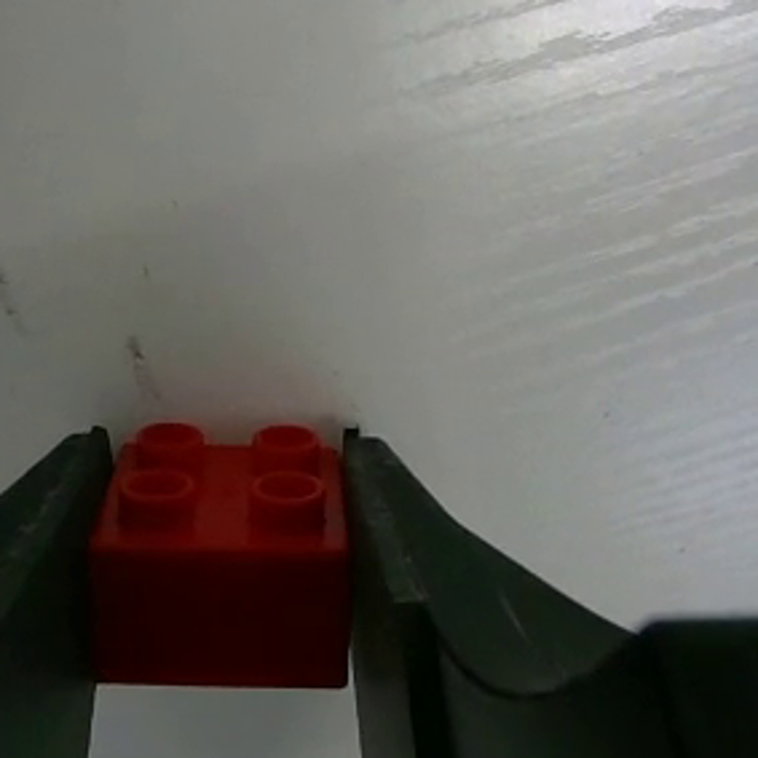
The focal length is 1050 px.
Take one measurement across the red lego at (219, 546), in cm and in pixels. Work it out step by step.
True size ≈ 3.2 cm
Endpoints: (219, 443), (219, 684)
Apparent size = 684 - 443 = 241 px
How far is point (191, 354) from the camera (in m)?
0.145
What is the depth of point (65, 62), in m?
0.135
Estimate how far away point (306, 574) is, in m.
0.121
